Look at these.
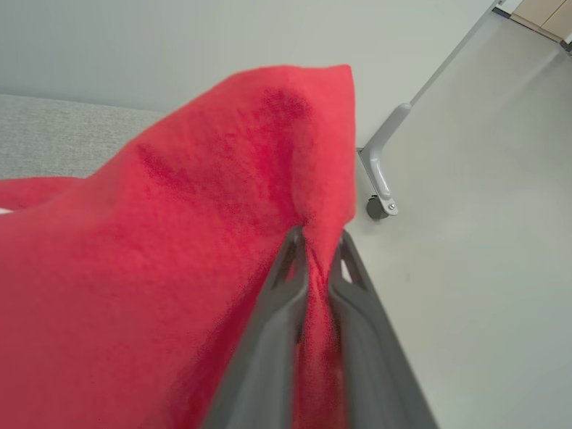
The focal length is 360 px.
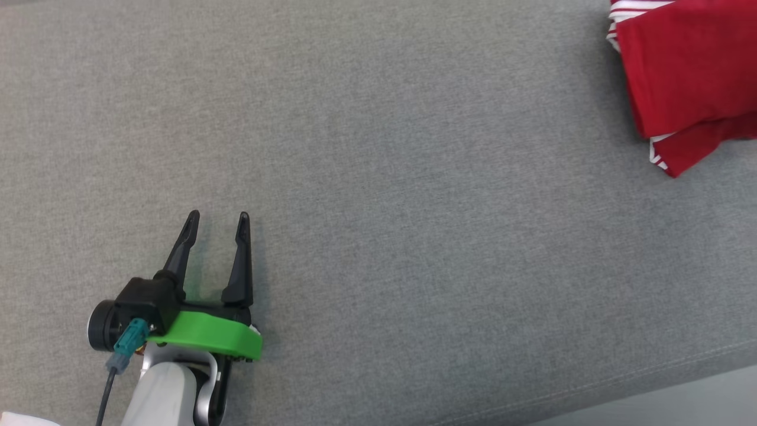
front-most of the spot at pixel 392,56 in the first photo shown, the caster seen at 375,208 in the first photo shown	spot at pixel 392,56 in the first photo shown
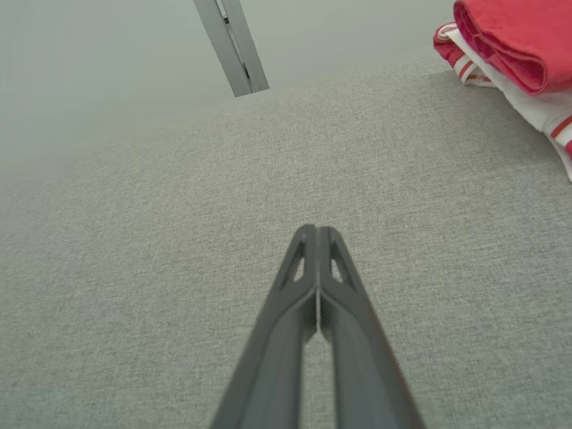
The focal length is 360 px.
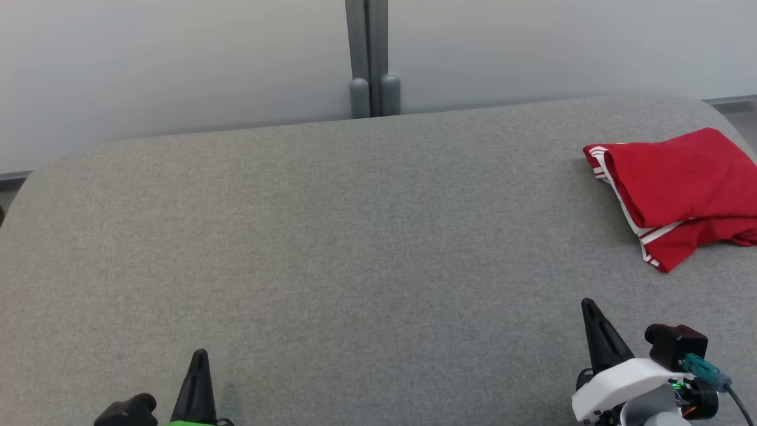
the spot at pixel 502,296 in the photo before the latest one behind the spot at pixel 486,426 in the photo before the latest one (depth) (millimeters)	27
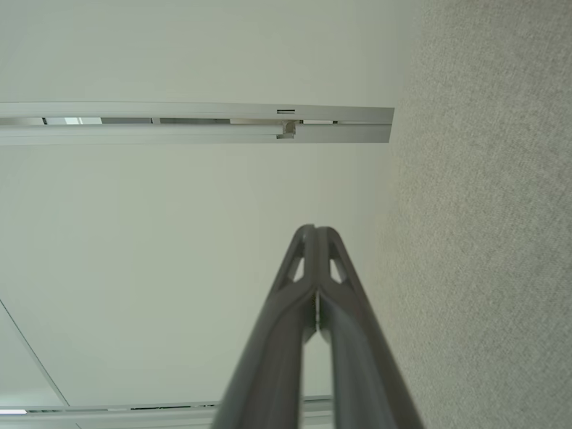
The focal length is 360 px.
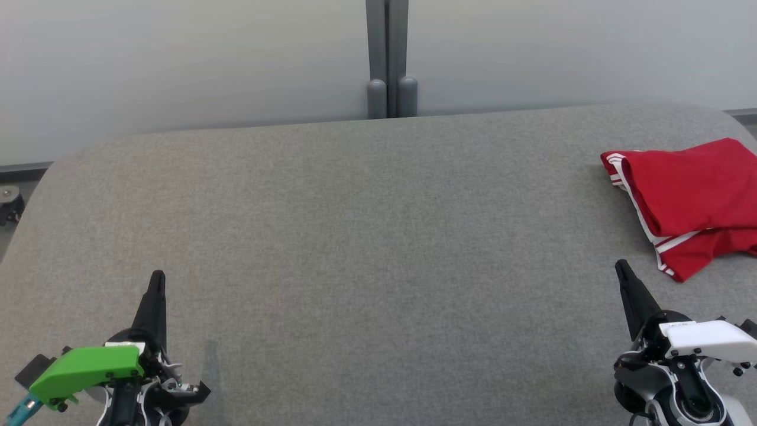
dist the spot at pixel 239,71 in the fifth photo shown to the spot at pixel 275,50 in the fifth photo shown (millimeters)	70
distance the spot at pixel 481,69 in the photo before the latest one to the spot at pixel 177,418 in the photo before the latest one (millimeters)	1161
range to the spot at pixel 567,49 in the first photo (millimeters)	3071
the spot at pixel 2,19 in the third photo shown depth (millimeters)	664
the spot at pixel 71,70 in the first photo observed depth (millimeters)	556
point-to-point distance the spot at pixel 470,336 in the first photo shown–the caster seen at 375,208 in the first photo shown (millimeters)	371
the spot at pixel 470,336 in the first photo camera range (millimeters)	805
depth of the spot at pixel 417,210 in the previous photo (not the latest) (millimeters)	315
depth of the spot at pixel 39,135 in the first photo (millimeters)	277
